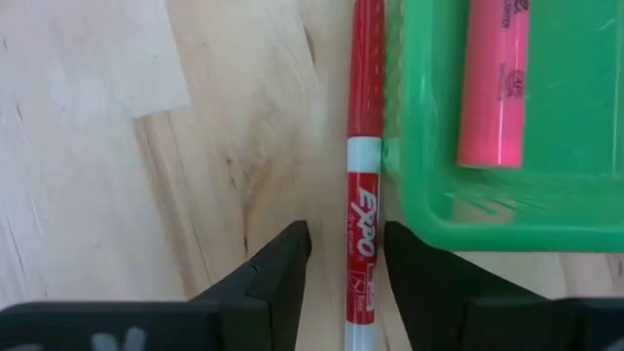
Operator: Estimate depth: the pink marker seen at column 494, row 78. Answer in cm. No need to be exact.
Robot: 9 centimetres from the camera.
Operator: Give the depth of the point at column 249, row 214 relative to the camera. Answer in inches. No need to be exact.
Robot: Roughly 4 inches from the viewpoint.
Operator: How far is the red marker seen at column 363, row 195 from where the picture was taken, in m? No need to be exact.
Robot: The depth is 0.10 metres.
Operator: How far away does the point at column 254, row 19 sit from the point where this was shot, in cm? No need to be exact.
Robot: Around 11 centimetres.
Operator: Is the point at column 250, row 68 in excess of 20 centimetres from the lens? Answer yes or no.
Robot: no
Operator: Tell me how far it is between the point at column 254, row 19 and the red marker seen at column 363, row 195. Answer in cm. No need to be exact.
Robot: Roughly 7 centimetres in a straight line.
